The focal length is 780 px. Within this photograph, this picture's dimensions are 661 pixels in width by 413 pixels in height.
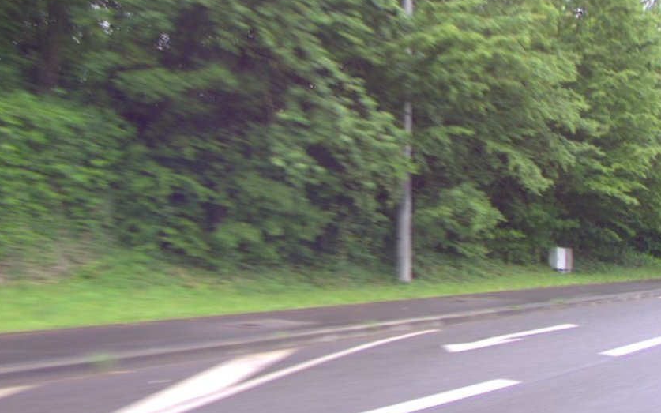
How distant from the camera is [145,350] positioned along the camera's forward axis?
9196mm

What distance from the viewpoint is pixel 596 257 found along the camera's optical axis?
37028 mm

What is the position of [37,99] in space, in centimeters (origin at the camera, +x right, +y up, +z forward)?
(-669, 239, 1724)

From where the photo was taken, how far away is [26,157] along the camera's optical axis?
1585 centimetres

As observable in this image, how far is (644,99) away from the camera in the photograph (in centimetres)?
3073

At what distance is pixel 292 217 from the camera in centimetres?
1968

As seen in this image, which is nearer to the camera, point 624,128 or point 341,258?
point 341,258

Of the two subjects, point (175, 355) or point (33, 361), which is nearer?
point (33, 361)

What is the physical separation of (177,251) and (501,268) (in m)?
13.8

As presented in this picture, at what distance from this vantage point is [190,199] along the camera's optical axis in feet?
61.8

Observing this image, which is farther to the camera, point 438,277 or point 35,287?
point 438,277

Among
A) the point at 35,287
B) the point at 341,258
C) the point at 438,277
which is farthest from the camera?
the point at 438,277

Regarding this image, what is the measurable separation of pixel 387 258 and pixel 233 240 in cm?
793

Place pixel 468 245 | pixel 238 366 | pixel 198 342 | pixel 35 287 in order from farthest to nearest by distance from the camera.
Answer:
pixel 468 245 → pixel 35 287 → pixel 198 342 → pixel 238 366

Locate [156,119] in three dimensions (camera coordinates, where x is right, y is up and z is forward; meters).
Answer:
(-4.45, 2.17, 19.82)

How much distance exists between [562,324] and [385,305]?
321cm

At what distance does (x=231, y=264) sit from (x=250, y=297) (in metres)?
2.54

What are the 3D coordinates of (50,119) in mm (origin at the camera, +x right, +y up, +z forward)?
(-5904, 1813, 15979)

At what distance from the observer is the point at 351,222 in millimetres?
22372

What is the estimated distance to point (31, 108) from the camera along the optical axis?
1604 centimetres

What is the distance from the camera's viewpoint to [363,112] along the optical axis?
21663 mm

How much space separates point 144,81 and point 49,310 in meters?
6.49

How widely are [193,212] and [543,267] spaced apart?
51.2 feet
